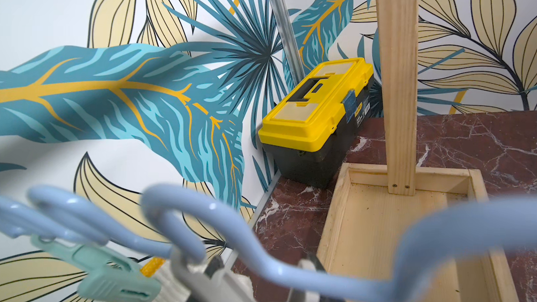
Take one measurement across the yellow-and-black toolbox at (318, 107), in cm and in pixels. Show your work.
Physical span ≈ 36.3 cm
Edges: (284, 176), (343, 59)
Span in the image = sqrt((343 - 284)^2 + (176 - 59)^2) = 131 px
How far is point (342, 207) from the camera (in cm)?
46.4
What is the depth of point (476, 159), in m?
0.463
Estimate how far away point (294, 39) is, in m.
0.732
